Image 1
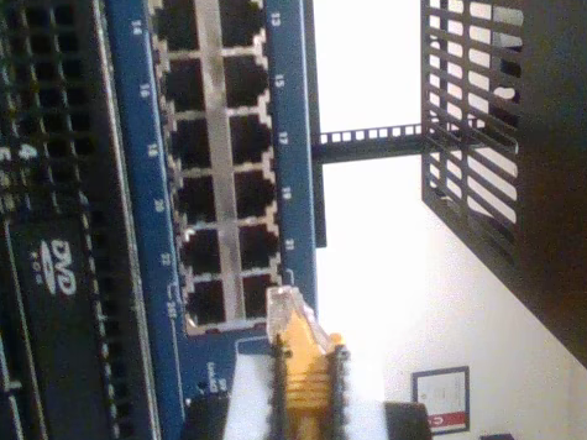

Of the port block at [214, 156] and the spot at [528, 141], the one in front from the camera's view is the port block at [214, 156].
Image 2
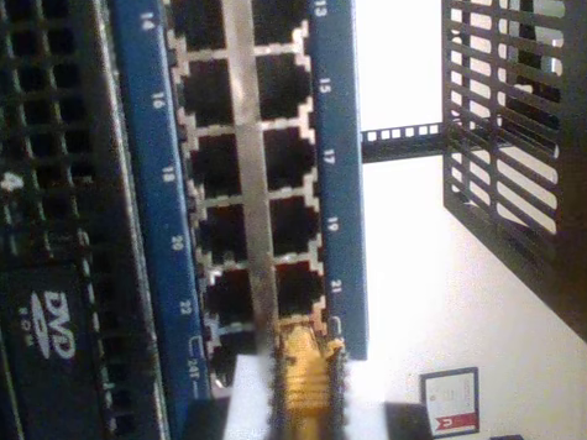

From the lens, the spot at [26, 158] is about 0.13 metres away.
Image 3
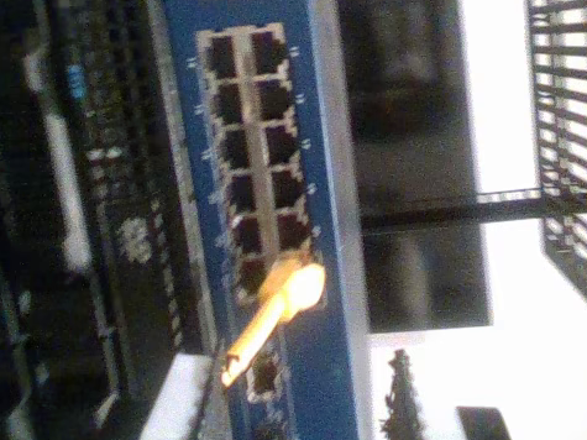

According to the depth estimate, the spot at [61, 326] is 0.24 metres from the camera.
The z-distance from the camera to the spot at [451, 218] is 0.94 metres.
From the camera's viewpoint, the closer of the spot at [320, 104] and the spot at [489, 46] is the spot at [320, 104].
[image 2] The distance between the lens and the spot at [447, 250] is 2.99 metres.
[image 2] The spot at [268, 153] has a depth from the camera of 0.15 metres.
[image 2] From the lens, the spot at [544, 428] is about 3.36 metres away.
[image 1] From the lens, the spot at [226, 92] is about 0.18 metres away.
